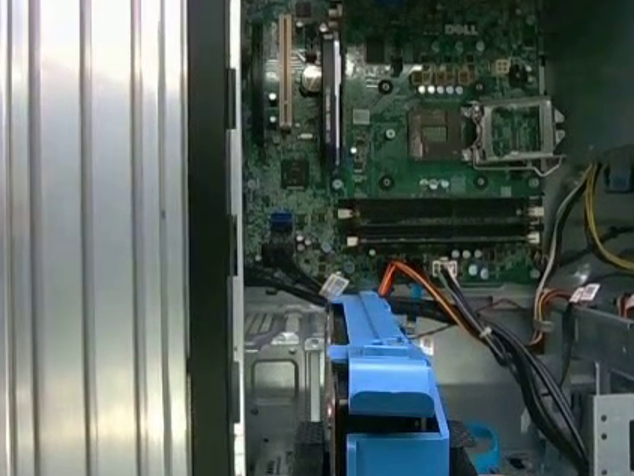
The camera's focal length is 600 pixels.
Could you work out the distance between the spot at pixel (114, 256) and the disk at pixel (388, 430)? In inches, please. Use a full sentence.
The estimated distance from the disk at pixel (388, 430) to the spot at pixel (114, 256) is 15.5 inches.
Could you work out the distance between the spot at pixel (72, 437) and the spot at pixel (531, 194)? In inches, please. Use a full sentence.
The estimated distance from the spot at pixel (531, 194) to the spot at pixel (72, 437) is 16.2 inches.
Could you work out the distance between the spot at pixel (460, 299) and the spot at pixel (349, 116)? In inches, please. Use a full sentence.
The estimated distance from the spot at pixel (349, 116) to the spot at pixel (460, 299) is 6.5 inches.
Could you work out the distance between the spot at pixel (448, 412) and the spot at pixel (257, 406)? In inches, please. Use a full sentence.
The estimated distance from the spot at pixel (257, 406) to the spot at pixel (448, 412) is 6.1 inches.
